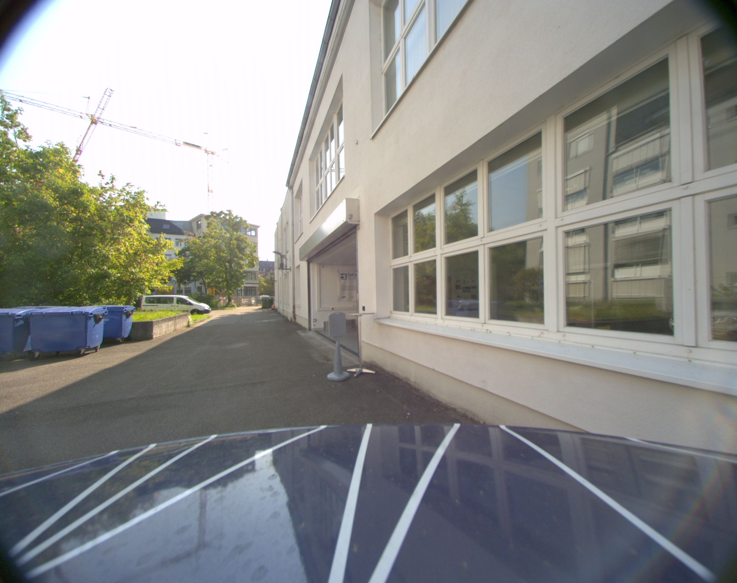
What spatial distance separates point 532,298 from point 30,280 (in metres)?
17.8

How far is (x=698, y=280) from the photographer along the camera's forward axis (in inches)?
61.2

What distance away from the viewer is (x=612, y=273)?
7169mm

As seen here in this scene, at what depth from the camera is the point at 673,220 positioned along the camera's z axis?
5.31 ft

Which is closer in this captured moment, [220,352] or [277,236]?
[220,352]

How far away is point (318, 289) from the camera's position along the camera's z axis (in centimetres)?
1181

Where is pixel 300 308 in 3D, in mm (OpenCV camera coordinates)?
(-3730, 740, 13816)

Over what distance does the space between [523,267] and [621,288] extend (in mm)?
2489

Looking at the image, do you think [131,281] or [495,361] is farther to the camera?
[131,281]

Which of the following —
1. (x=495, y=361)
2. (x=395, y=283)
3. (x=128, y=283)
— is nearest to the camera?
(x=495, y=361)

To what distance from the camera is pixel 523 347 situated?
103 inches

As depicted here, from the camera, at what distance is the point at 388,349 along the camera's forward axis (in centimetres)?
463

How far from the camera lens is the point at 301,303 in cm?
1359

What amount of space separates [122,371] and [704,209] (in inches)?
372

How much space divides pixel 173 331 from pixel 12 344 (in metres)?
5.76

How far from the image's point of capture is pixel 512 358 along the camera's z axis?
2.64 metres

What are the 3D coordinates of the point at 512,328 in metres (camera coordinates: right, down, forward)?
(3.86, 0.93, 7.00)

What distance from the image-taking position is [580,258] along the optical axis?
7.85 metres

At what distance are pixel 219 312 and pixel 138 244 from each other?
1578 cm

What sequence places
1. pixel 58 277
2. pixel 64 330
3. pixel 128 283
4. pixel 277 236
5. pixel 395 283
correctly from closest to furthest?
1. pixel 395 283
2. pixel 64 330
3. pixel 58 277
4. pixel 128 283
5. pixel 277 236

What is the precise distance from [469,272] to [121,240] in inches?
593

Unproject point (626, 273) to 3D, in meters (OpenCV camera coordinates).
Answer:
(6.84, -0.56, 6.91)

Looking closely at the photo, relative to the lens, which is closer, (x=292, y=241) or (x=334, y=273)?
(x=334, y=273)
